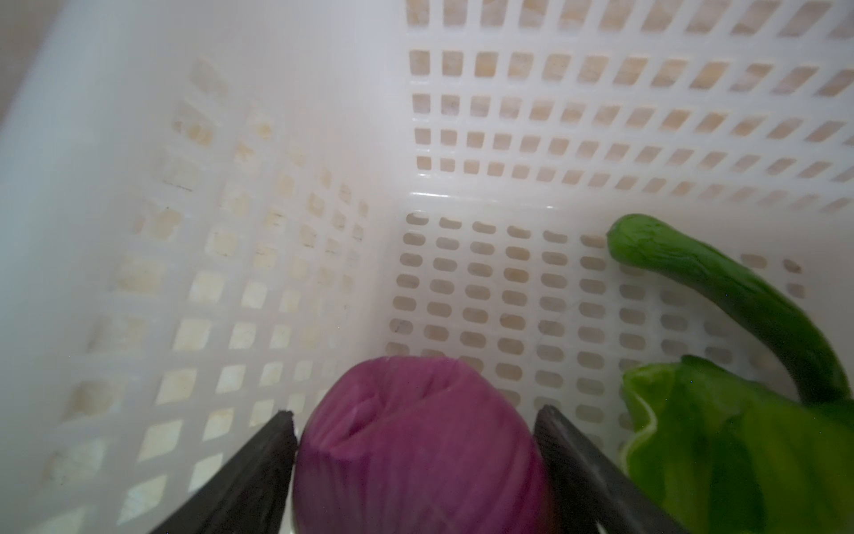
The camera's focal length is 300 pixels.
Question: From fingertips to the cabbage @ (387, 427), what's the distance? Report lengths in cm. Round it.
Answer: I'd put it at 2 cm.

